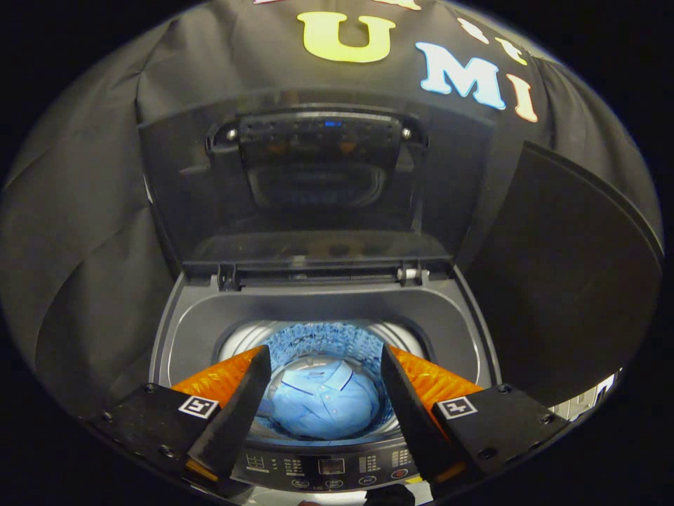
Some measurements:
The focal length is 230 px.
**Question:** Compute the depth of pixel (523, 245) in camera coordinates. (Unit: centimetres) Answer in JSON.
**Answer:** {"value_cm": 21.4}

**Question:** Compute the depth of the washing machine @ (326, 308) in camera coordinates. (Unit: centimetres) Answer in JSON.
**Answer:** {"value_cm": 27.9}

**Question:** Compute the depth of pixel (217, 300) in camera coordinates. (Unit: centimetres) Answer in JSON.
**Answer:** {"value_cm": 25.7}

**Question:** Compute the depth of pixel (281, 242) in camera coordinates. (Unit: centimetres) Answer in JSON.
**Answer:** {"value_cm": 26.8}

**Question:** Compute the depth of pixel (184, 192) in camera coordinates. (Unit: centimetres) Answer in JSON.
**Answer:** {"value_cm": 20.9}

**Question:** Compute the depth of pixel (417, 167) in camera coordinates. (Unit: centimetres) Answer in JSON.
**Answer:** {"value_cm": 20.9}

